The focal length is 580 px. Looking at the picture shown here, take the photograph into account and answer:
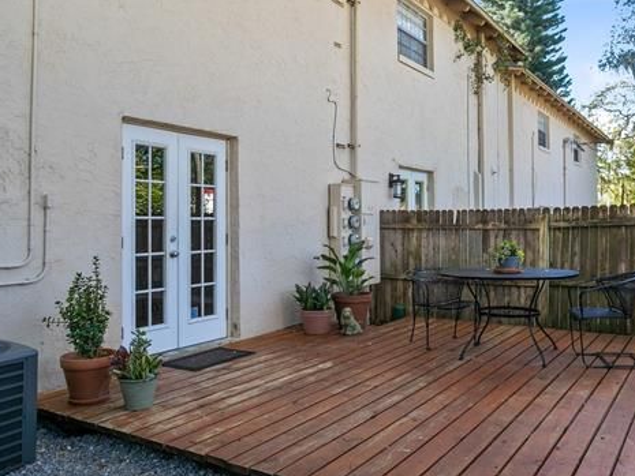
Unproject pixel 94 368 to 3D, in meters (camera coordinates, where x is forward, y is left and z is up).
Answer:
(3.68, 1.41, -0.83)

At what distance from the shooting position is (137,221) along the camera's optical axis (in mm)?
4821

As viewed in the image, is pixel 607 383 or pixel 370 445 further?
pixel 607 383

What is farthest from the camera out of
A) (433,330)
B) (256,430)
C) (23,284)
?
(433,330)

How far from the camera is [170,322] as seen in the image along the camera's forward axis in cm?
511

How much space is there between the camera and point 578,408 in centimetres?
361

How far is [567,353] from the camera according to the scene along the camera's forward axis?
5.20 m

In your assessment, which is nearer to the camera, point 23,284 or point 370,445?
point 370,445

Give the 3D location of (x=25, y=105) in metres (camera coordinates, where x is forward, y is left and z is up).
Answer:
(3.98, 1.97, 0.89)

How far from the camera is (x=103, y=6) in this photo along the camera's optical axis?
4.50 m

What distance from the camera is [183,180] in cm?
522

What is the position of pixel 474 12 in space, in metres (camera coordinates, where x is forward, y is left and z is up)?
(10.16, -2.74, 3.92)

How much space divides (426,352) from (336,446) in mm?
2428

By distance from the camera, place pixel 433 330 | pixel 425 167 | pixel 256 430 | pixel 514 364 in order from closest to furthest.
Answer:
pixel 256 430
pixel 514 364
pixel 433 330
pixel 425 167

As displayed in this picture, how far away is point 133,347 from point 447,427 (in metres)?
2.02

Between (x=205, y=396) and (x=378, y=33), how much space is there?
5.84 meters

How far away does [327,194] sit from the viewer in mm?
6931

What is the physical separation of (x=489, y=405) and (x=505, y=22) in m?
22.5

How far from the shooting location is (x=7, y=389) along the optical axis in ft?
9.76

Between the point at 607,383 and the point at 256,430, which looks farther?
the point at 607,383

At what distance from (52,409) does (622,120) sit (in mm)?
22524

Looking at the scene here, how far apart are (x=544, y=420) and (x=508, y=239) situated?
3620mm

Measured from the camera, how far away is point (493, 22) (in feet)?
34.4
